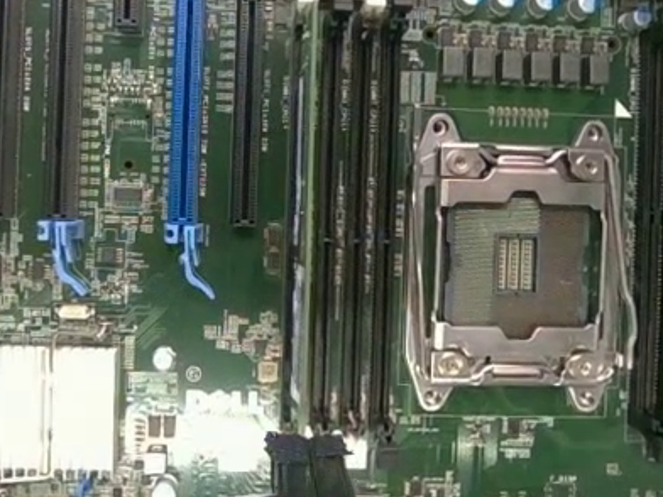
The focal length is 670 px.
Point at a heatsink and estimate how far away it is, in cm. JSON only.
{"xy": [48, 399], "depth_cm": 22.0}
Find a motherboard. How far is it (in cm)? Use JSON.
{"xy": [352, 132], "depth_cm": 23.2}
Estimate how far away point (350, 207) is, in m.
0.232
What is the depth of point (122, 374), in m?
0.229
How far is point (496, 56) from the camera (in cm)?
23.5
